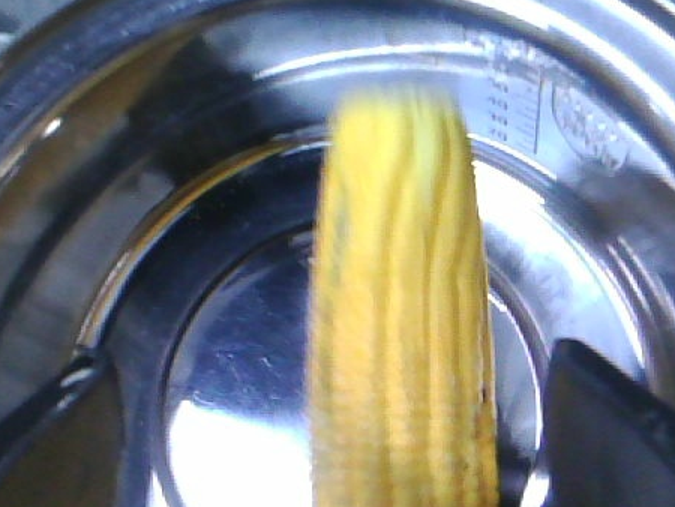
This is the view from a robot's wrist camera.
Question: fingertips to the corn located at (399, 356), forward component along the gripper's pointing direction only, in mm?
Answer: 31

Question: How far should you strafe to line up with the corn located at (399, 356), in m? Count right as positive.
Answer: 0.015

